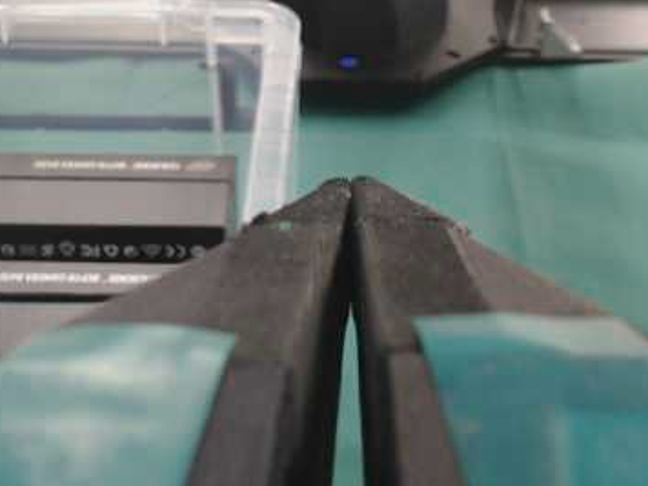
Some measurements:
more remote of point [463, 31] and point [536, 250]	Point [463, 31]
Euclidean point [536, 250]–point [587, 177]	7.7 cm
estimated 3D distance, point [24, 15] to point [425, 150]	26.7 cm
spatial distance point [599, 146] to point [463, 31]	12.9 cm
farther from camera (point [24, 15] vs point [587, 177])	Point [587, 177]
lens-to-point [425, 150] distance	66.9 cm
